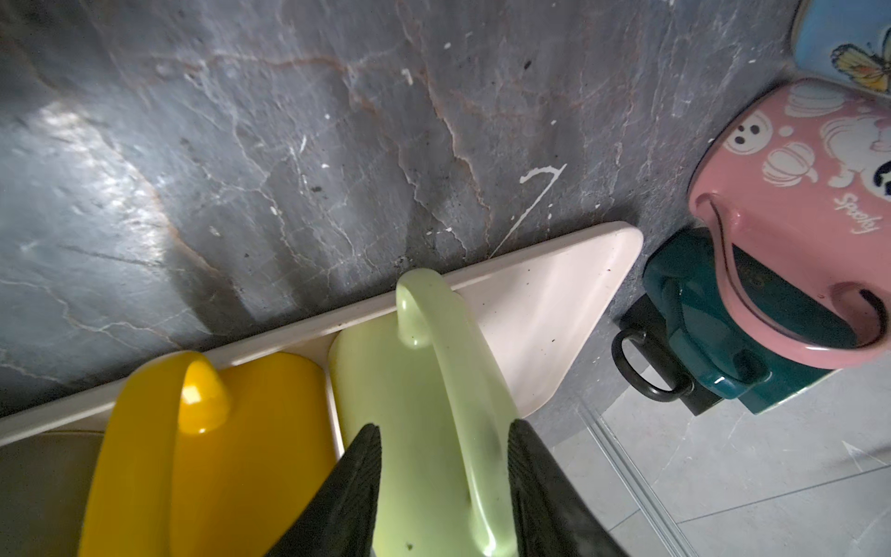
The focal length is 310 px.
Query: If this photo were mirrored horizontally, would the light green mug at 416,376 appear to the left or right of the pink mug at 790,190?
Result: right
Query: If a visual-servo error is the pink mug at 790,190's pixel position minus the light green mug at 416,376's, does the x part of that error point right or left?
Result: right
